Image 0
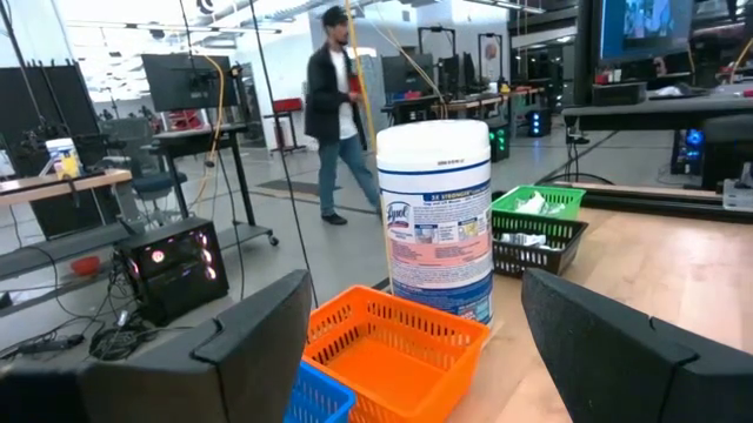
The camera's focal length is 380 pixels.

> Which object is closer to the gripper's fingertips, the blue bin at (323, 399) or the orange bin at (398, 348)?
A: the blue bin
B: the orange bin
A
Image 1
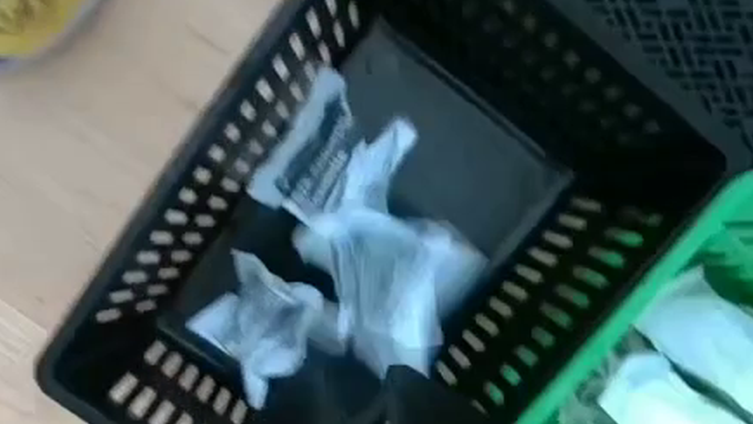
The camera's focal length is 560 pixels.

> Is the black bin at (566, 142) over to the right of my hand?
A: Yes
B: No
A
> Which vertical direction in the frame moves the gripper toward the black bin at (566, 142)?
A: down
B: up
B
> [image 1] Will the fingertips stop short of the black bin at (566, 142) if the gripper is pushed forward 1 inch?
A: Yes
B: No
A
